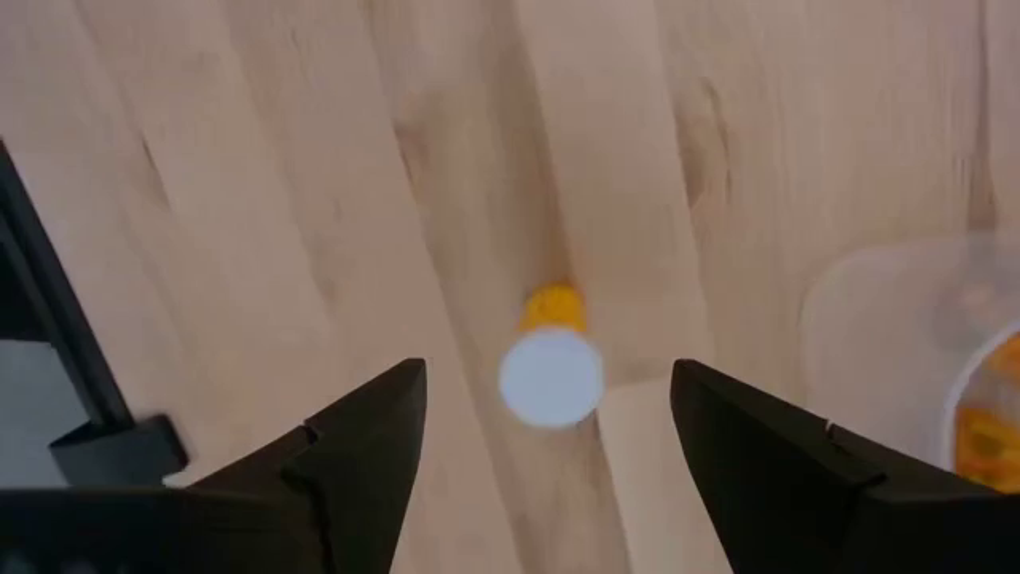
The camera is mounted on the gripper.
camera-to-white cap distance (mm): 129
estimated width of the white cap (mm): 26
